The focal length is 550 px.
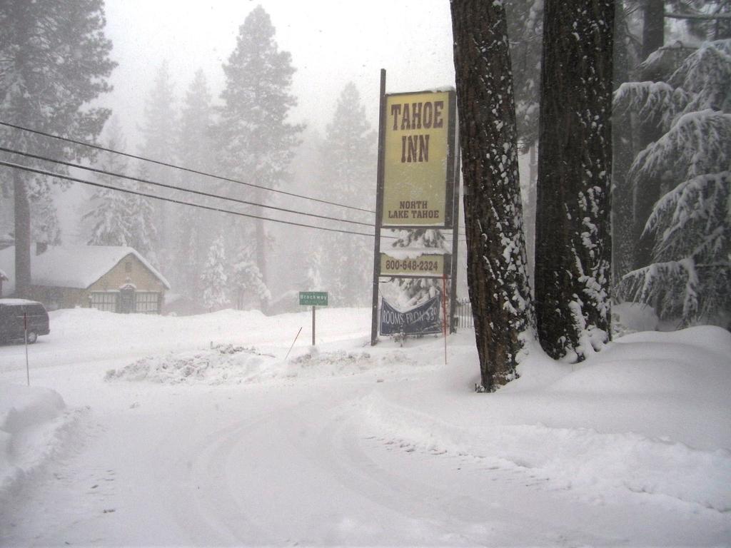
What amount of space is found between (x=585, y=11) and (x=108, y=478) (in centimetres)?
732

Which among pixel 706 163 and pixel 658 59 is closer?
pixel 706 163

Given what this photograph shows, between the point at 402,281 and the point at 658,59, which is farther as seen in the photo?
the point at 402,281

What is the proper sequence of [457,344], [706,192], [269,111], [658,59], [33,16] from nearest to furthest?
[706,192] → [658,59] → [457,344] → [33,16] → [269,111]

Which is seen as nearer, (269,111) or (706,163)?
(706,163)

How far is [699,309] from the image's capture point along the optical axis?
11047mm

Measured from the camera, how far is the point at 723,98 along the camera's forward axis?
36.6 feet

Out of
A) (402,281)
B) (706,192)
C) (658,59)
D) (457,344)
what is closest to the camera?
(706,192)

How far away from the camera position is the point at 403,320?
1778cm

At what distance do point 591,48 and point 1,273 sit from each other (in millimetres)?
37289

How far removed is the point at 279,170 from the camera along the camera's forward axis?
43.9 m

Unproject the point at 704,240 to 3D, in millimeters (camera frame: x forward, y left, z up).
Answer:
(10977, -6800, 681)

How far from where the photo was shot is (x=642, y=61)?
604 inches

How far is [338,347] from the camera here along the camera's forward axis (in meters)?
18.8

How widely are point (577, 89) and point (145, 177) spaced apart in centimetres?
5189

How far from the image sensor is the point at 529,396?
5.80m

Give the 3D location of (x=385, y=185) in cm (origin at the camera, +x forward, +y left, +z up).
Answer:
(1753, -65, 285)

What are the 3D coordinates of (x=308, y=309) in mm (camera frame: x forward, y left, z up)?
(47156, 4956, -3048)

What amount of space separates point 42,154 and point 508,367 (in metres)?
32.0

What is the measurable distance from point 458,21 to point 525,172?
41.7m

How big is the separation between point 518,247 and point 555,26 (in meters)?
2.75

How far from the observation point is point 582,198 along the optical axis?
6.43 metres

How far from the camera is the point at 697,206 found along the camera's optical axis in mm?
10648
